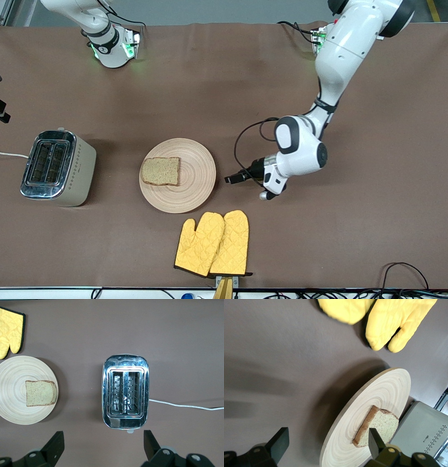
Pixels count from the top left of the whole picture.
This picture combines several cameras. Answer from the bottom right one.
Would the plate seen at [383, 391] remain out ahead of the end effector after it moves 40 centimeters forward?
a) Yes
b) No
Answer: b)
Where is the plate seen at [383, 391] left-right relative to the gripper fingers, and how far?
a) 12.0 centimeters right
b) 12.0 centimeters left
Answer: a)
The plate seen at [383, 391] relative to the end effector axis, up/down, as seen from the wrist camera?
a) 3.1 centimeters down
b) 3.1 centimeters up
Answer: b)
